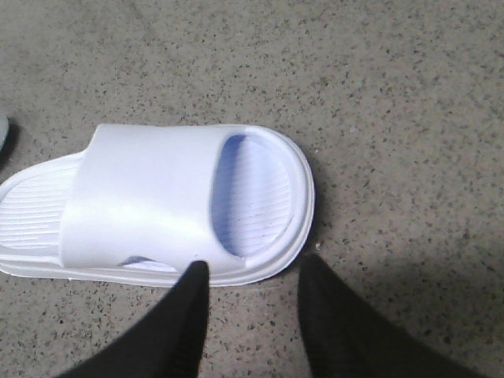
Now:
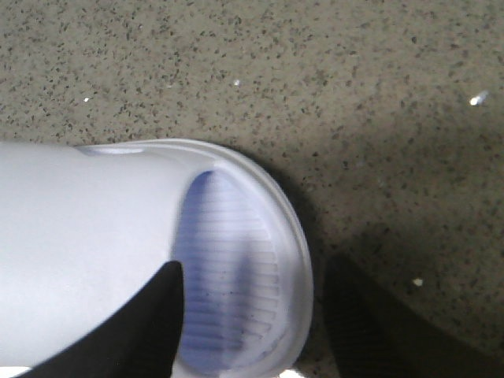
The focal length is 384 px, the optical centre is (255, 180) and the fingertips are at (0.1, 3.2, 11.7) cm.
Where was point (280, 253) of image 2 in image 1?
[292, 181]
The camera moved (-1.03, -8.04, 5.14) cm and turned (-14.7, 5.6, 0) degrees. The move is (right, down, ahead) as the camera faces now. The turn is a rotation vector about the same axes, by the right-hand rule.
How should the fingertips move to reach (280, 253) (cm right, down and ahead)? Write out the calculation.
Same point in image 1: (292, 181)
Lens distortion: small
Without the rotation = (292, 181) rotated by (14.7, -5.6, 0) degrees = (255, 80)
Parallax in y = 80 − 253 = -173 px
Pixels from centre = 80 − 180 = -100 px
Depth = (focal length × move down − pixels from centre × move ahead) / parallax = (384 × (-8.04) − (-100) × 5.14) / (-173) = (-3087.36 − (-514)) / (-173) = -2573.36 / (-173) = 14.9 cm
Right of the camera = (x − centre x) × depth / focal length = (280 − 255) × 14.9 / 384 = 1.0 cm
Down from the camera = (y − centre y) × depth / focal length = (253 − 180) × 14.9 / 384 = 2.8 cm
From the fingertips = (right, down, depth) − fingertips = (1.0, 2.8, 14.9) − (0.1, 3.2, 11.7) = (0.9, -0.4, 3.2) cm
Between the fingers? no
